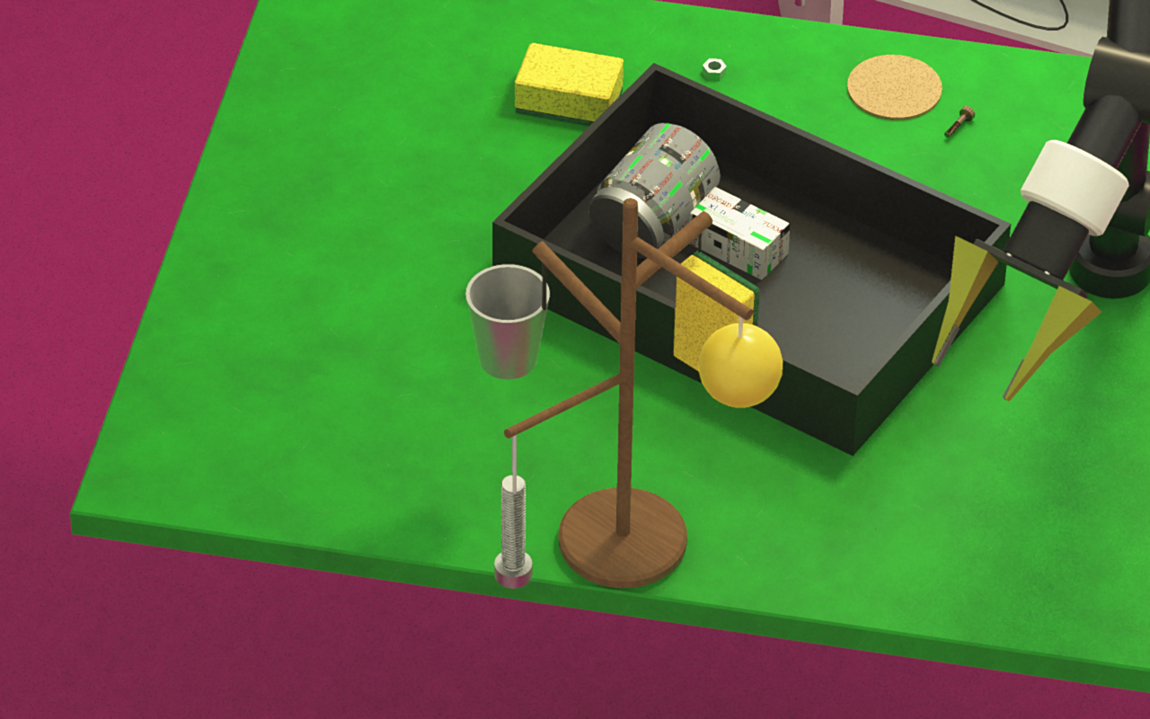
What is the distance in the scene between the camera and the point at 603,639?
15.703 feet

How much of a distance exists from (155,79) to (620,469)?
1724 millimetres

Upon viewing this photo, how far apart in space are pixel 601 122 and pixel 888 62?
0.327 m

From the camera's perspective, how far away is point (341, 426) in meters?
3.984

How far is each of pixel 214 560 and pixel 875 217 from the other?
102.4cm

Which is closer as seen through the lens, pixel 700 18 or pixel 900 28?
pixel 700 18

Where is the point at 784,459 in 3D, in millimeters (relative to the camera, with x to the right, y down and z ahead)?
(181, 87, 3960)

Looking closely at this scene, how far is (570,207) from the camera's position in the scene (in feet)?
13.679

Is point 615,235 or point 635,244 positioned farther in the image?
point 615,235

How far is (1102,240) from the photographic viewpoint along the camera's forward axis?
4.077 metres

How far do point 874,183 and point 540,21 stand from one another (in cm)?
42.1

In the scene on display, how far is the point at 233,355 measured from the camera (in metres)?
4.045

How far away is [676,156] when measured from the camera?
410.6cm

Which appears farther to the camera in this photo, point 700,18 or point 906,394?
point 700,18

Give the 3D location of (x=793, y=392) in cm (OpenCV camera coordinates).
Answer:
(18.9, 2.8, 395.8)

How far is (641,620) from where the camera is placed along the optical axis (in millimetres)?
4805

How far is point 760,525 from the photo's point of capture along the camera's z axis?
12.812 ft
